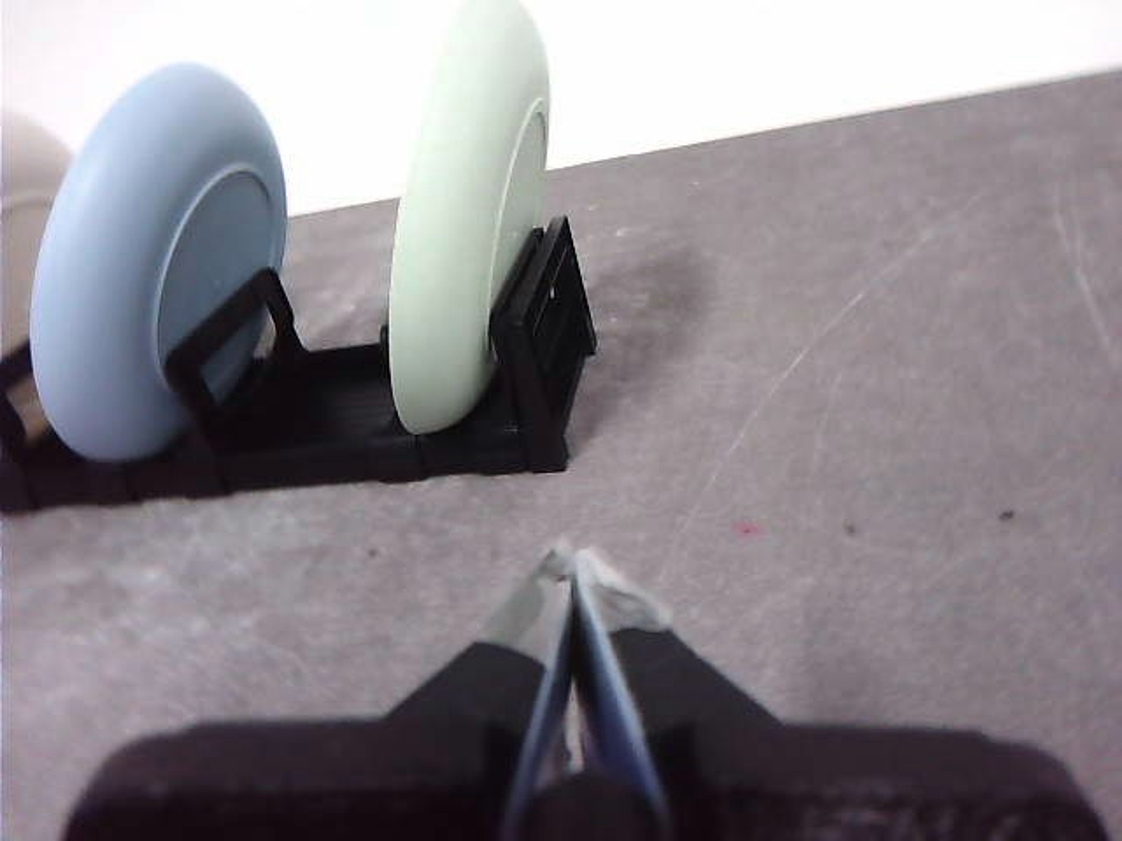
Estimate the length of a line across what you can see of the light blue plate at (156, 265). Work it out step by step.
True span ≈ 18.1 cm
Edges: (52, 429), (245, 93)
Span in pixels = √((245 − 52)² + (429 − 93)²) = 387 px
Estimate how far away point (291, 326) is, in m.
0.474
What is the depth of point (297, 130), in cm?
78.0
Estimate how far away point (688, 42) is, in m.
0.688
